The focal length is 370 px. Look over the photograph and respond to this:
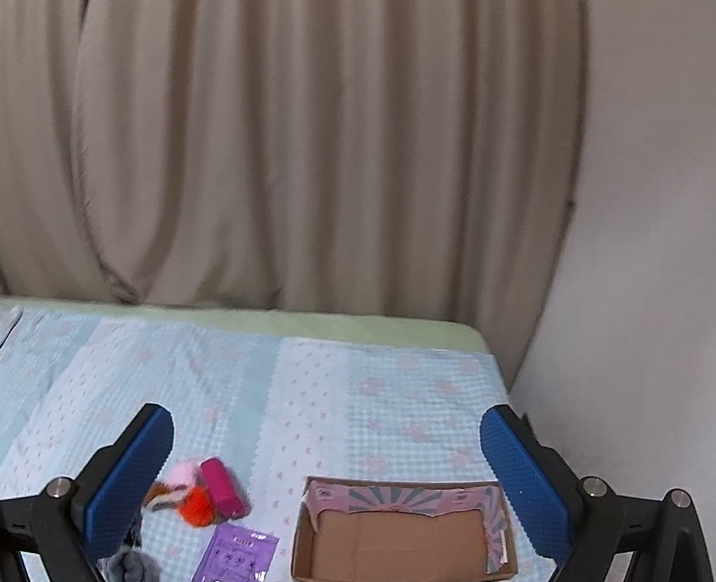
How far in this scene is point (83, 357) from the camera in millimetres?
764

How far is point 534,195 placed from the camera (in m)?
0.825

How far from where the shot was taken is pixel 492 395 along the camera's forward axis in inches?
30.69

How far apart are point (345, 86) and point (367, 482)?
83.3 centimetres

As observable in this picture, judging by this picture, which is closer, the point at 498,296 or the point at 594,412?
the point at 594,412

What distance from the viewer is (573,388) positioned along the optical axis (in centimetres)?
76.5

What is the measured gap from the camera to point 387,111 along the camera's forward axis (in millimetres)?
787

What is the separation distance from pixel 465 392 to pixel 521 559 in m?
0.410

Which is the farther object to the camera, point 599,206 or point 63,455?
point 599,206

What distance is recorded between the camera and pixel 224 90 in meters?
0.747

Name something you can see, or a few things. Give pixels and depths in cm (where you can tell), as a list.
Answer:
- plain wall (679,256)
- beige curtain (265,108): 80.9 cm
- cardboard box (404,543): 47.4 cm

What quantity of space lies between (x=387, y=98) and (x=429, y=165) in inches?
7.74

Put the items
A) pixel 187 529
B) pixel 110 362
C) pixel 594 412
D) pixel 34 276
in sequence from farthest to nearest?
1. pixel 34 276
2. pixel 110 362
3. pixel 594 412
4. pixel 187 529

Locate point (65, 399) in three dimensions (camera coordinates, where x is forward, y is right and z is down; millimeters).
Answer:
(635, -693, 261)

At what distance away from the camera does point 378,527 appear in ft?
1.639

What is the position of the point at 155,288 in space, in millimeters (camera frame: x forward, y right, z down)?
(970, -602, -9)

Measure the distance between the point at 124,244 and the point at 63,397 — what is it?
1.520 ft

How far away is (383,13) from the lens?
0.663 metres
